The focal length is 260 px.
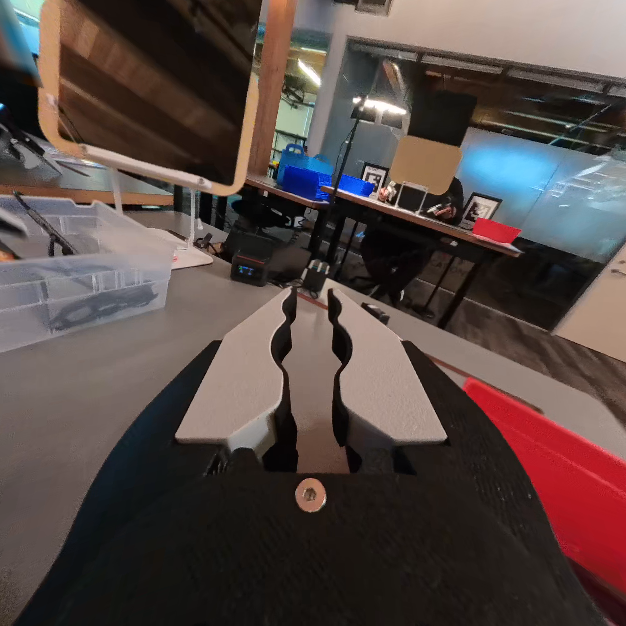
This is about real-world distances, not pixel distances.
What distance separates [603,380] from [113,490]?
3.74 meters

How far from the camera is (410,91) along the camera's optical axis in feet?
10.91

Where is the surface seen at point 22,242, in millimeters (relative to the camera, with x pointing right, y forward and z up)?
(-428, 387, 104)

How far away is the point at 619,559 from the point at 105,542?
41.1 cm

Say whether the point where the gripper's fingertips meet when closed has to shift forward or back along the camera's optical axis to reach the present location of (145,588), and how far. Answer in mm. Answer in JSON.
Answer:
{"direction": "back", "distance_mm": 113}

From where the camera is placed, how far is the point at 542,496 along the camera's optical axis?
0.26m

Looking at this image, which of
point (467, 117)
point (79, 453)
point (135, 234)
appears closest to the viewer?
point (79, 453)

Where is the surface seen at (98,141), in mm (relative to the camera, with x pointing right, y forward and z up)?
(-376, 461, 301)

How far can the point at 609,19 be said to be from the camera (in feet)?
7.68

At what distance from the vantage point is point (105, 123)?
45.7 centimetres

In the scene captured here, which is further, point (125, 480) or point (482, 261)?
point (482, 261)

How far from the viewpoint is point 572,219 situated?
2.92 metres

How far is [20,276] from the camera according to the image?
0.24 metres

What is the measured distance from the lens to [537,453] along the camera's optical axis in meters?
0.25

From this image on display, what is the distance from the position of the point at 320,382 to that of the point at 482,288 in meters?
3.93

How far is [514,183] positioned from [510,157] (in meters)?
0.28

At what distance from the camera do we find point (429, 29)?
2.85 meters

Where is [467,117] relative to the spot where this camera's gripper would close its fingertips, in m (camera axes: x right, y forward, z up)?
(0.723, 1.079, 0.902)

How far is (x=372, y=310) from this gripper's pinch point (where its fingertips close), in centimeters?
42.1

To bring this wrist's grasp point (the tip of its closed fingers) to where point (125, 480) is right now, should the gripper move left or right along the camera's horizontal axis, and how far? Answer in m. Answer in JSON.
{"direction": "left", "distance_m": 0.040}

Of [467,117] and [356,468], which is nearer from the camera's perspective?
[356,468]

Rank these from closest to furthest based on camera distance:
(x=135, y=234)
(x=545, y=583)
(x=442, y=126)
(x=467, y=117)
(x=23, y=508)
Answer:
(x=545, y=583) → (x=23, y=508) → (x=135, y=234) → (x=467, y=117) → (x=442, y=126)

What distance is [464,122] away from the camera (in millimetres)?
1250

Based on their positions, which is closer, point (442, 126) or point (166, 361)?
point (166, 361)

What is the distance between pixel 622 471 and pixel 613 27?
4.19 metres

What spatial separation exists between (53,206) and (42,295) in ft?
0.72

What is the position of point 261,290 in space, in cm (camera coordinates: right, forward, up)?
(-10.8, 55.0, 4.8)
